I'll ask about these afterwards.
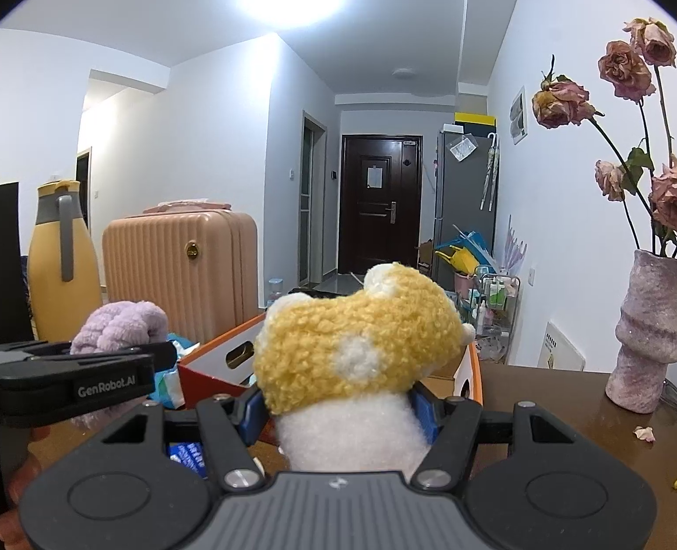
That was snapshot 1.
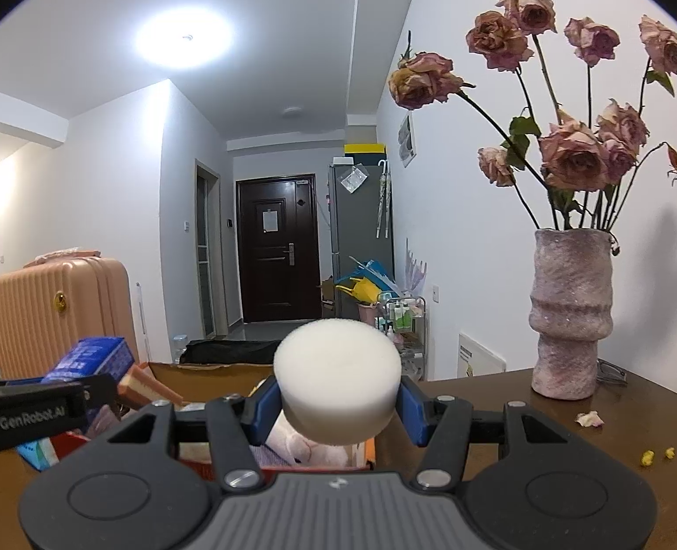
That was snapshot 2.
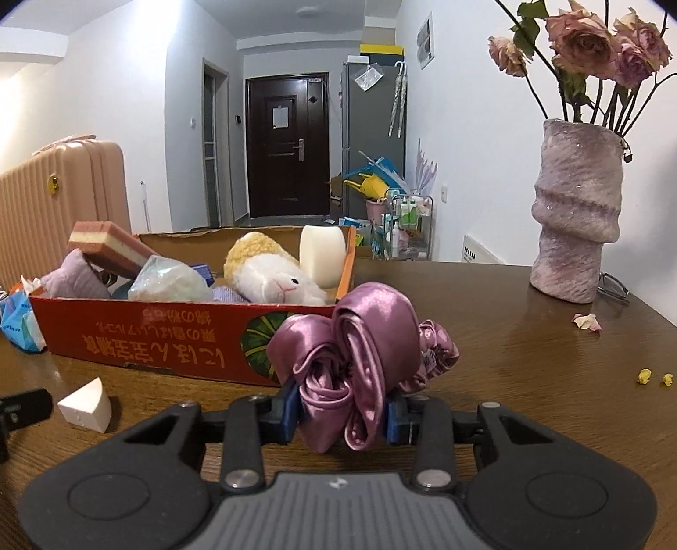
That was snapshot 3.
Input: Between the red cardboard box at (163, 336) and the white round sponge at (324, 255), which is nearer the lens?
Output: the red cardboard box
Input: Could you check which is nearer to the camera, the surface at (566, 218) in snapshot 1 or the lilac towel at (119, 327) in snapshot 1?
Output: It looks like the lilac towel at (119, 327) in snapshot 1 is nearer.
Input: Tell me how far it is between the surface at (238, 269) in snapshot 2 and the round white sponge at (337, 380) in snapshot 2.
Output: Around 474.7 centimetres.
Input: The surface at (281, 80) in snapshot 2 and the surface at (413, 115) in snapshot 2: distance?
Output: Straight line: 166.0 centimetres.
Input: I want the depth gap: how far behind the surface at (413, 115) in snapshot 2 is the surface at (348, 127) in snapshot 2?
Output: 166.8 centimetres.
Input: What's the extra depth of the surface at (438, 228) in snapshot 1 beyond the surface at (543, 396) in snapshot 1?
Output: Just about 241.6 centimetres.
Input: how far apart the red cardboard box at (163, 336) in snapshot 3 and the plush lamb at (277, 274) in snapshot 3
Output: They're about 10.0 centimetres apart.
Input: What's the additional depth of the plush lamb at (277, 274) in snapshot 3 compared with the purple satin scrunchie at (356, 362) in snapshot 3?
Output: The gap is 14.5 centimetres.
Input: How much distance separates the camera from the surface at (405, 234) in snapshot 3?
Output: Around 195.0 centimetres.
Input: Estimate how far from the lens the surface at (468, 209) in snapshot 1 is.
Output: About 269.3 centimetres from the camera.
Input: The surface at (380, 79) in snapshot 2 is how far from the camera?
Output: Depth: 260.9 centimetres.
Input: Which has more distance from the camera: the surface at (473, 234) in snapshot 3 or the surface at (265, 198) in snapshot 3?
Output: The surface at (265, 198) in snapshot 3 lies farther out.
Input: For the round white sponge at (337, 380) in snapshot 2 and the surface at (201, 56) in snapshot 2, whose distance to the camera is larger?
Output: The surface at (201, 56) in snapshot 2, I'd say.
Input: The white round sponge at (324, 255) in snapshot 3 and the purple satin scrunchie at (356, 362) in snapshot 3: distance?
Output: Best guess: 18.2 centimetres.
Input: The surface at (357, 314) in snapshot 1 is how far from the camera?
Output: The camera is 11.3 centimetres from the surface at (357, 314) in snapshot 1.
